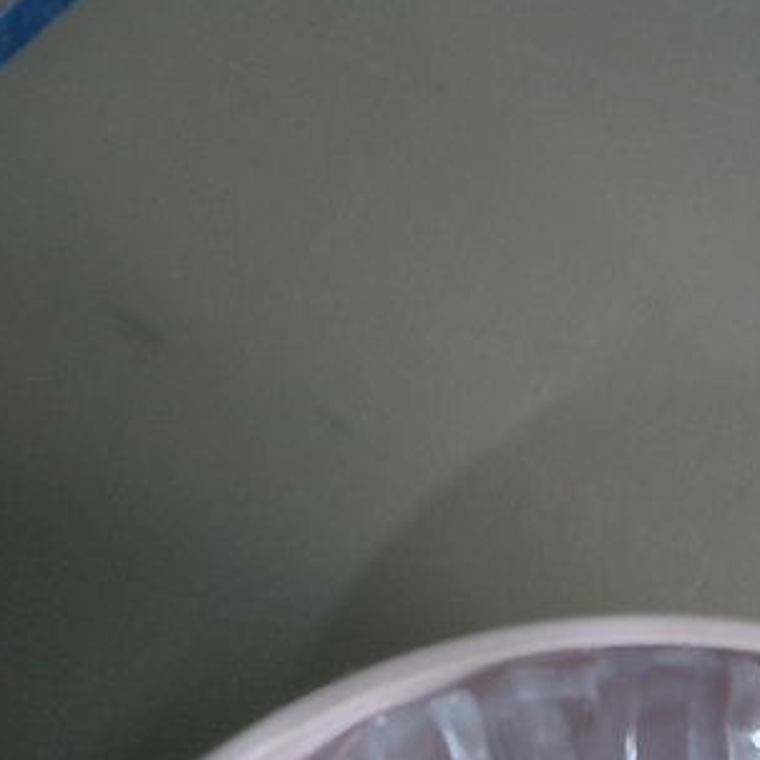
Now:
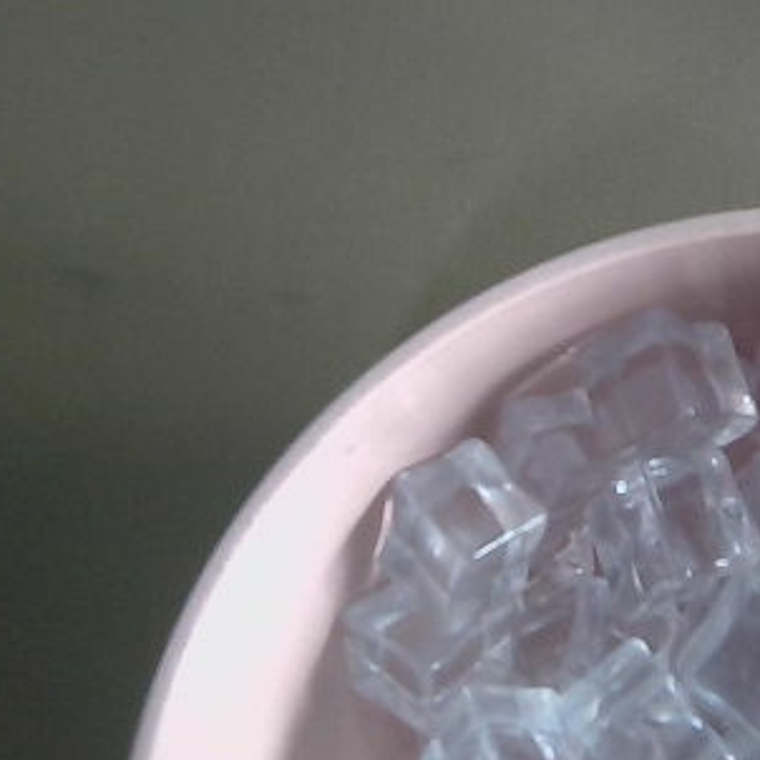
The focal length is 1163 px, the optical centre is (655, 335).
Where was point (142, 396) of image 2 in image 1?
[154, 466]
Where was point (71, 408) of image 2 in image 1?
[80, 453]
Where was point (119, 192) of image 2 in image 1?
[207, 255]
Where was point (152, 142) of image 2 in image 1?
[258, 217]
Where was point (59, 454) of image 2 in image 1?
[51, 494]
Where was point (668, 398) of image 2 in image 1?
[678, 731]
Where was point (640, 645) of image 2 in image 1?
out of view
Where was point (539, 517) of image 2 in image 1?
out of view
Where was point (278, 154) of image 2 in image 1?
[376, 274]
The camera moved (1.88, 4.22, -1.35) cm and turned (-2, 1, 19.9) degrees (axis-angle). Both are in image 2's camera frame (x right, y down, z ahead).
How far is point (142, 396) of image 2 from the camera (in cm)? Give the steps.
Same point in image 1: (154, 466)
Lens distortion: small
Corrected for the turn = (154, 466) rotated by (2, -1, -19.9) degrees = (201, 593)
Disparity in y = 593 - 396 = 197 px
Pixels from centre = 593 - 335 = 258 px
Depth = (focal length * move down - pixels from centre * move ahead) / disparity = (1163 * 4.22 - 258 * (-1.35)) / 197 = (4907.86 - (-348.3)) / 197 = 5256.16 / 197 = 26.7 cm
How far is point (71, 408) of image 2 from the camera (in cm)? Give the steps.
Same point in image 1: (80, 453)
Lens distortion: small
Corrected for the turn = (80, 453) rotated by (2, -1, -19.9) degrees = (126, 606)
Disparity in y = 606 - 408 = 198 px
Pixels from centre = 606 - 335 = 271 px
Depth = (focal length * move down - pixels from centre * move ahead) / disparity = (1163 * 4.22 - 271 * (-1.35)) / 198 = (4907.86 - (-365.85)) / 198 = 5273.71 / 198 = 26.6 cm
